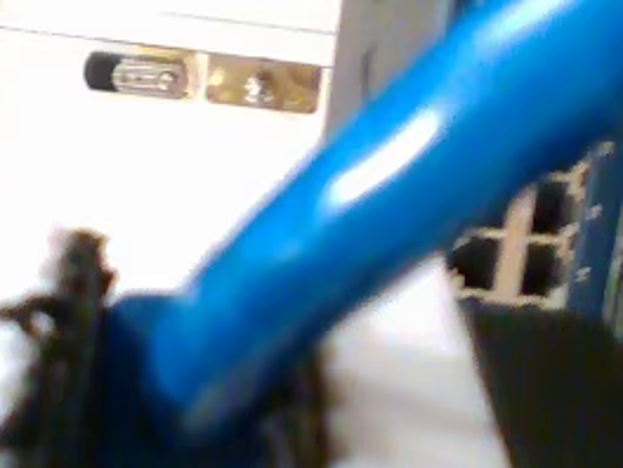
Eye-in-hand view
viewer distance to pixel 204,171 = 3.02m.
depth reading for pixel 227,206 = 3.02m.
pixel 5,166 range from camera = 2.92m.
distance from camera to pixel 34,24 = 2.95m.
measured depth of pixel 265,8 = 3.03m.
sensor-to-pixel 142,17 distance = 2.99m.
